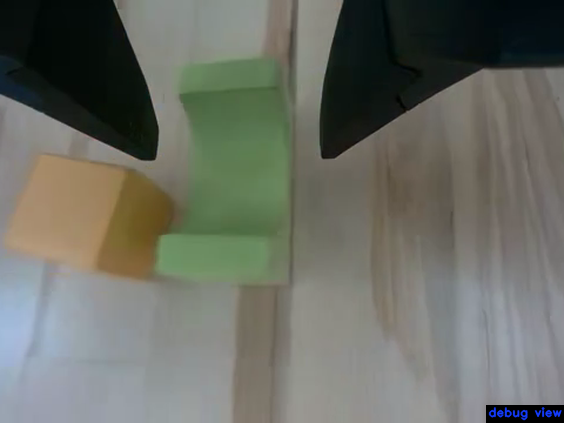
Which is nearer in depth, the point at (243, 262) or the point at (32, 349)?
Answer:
The point at (243, 262)
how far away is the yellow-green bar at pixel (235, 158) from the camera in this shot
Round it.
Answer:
0.12 meters
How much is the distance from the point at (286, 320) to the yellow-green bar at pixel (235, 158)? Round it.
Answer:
0.05 meters
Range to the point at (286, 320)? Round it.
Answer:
0.11 meters
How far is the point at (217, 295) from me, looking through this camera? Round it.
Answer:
0.12 meters
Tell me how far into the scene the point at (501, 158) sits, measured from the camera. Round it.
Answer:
0.11 meters
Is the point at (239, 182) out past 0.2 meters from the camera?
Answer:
No
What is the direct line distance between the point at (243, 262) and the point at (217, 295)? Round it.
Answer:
0.03 meters
